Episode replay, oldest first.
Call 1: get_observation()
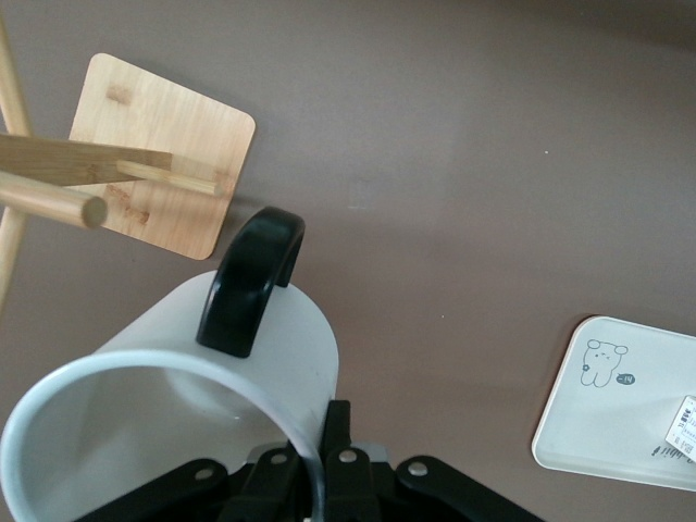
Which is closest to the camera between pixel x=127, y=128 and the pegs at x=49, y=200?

The pegs at x=49, y=200

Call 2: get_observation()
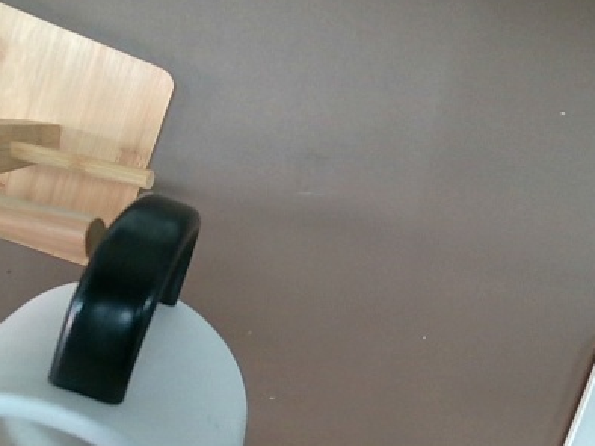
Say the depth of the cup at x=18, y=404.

105 millimetres

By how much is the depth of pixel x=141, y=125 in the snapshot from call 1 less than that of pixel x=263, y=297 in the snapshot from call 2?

74 millimetres

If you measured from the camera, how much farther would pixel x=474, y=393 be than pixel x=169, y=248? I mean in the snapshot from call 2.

410 millimetres

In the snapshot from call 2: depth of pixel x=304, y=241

482 millimetres

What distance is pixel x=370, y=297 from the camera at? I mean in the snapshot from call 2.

501 millimetres

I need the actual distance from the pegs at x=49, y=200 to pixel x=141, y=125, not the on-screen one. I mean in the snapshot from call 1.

334 millimetres

